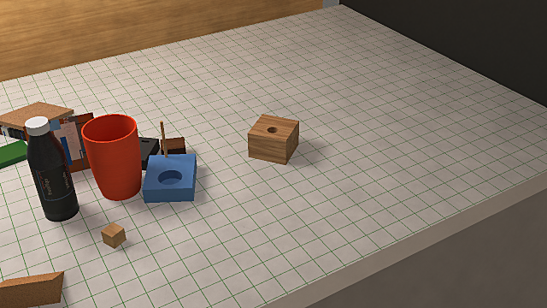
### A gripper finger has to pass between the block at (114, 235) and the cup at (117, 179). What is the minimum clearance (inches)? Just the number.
3

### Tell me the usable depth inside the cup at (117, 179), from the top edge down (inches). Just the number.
4

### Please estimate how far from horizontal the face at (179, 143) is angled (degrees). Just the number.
1

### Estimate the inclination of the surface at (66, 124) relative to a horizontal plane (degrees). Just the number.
90

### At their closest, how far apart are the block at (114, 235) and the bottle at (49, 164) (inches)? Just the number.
3

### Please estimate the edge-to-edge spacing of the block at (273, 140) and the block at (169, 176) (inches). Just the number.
4

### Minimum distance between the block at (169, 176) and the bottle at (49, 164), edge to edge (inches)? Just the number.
4

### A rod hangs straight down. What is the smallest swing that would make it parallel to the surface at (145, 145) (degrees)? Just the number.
89

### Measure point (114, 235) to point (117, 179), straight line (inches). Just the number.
4

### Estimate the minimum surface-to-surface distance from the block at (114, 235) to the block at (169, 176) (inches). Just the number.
3

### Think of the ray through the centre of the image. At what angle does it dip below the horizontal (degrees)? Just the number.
35

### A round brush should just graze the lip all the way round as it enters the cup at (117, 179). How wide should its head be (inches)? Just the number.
3

